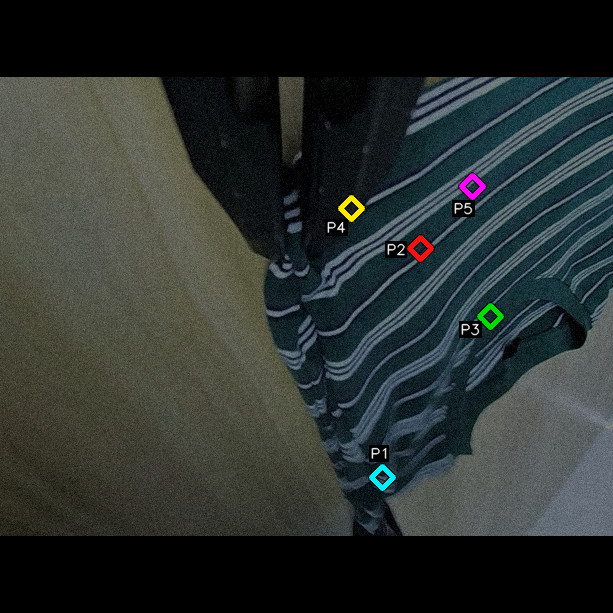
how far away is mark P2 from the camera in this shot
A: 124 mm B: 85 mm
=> A: 124 mm
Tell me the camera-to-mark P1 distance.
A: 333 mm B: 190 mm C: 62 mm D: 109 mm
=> B: 190 mm
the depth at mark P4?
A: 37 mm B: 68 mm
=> B: 68 mm
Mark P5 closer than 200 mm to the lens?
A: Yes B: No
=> A: Yes
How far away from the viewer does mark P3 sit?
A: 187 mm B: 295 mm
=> A: 187 mm
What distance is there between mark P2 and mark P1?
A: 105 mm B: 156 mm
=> B: 156 mm
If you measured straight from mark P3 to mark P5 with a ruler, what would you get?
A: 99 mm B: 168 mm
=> A: 99 mm
